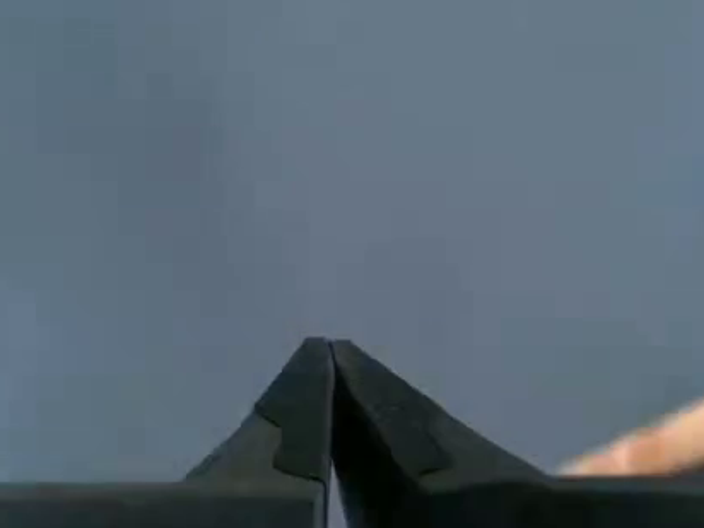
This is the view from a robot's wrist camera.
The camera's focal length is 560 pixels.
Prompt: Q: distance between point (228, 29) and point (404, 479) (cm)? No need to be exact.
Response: ~12 cm

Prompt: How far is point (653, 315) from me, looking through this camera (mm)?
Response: 198 mm.

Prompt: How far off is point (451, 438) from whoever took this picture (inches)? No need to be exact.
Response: It's 3 in away.

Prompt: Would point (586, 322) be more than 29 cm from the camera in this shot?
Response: No

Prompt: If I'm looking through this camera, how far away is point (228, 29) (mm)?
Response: Its depth is about 135 mm.

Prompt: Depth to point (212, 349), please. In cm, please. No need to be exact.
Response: That's 16 cm.

